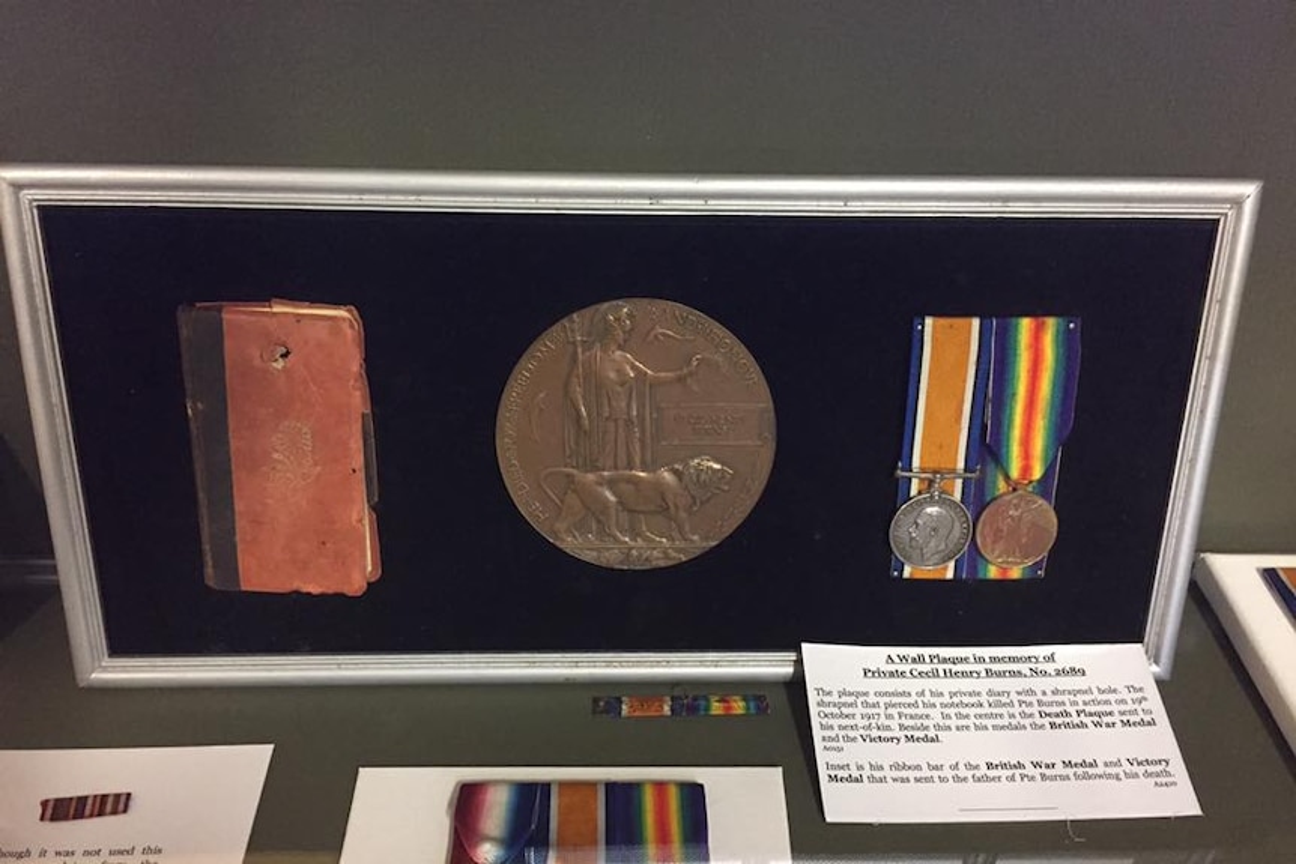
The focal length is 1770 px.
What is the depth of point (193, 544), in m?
0.748
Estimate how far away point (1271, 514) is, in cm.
82.5
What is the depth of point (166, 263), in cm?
70.4
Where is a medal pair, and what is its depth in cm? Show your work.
Position in the image: (984, 447)
Endpoints: (956, 576), (1011, 320)
Size in the image = √((1011 − 956)² + (576 − 320)²) = 262 px
Real size ≈ 11.0 cm
Distance from the camera = focal length × real size / size in the image = 1770 × 11.0 / 262 = 74.3 cm
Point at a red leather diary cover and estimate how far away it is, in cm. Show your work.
Position in the image: (281, 445)
Endpoints: (260, 304), (302, 589)
Size in the image = √((302 − 260)² + (589 − 304)²) = 288 px
Real size ≈ 12.0 cm
Distance from the camera = focal length × real size / size in the image = 1770 × 12.0 / 288 = 73.8 cm
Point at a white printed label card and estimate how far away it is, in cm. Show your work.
Position in the image: (991, 735)
Endpoints: (811, 723), (1177, 744)
Size in the image = √((1177 − 811)² + (744 − 723)²) = 367 px
Real size ≈ 15.5 cm
Distance from the camera = focal length × real size / size in the image = 1770 × 15.5 / 367 = 74.8 cm
